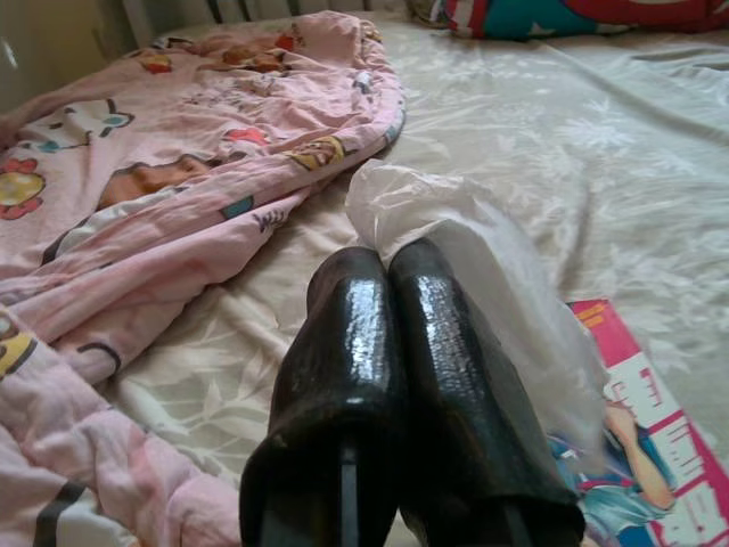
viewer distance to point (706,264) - 14.9 inches.
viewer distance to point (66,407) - 10.1 inches.
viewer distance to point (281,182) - 17.8 inches.
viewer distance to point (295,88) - 29.8 inches.
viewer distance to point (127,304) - 13.1 inches.
